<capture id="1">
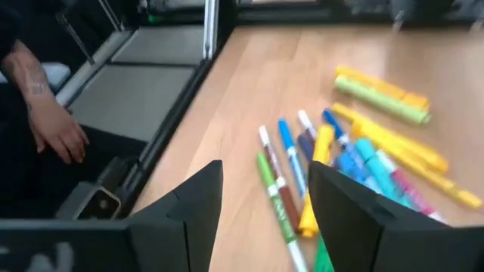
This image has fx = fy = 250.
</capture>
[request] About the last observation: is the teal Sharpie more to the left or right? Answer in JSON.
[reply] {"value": "right"}
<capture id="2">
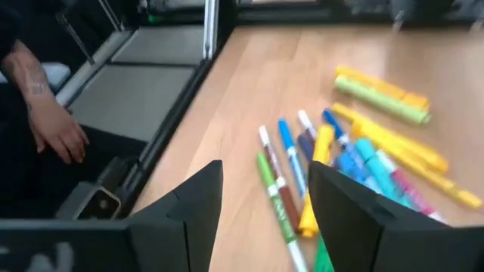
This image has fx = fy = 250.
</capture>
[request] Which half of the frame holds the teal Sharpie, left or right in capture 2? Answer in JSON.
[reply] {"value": "right"}
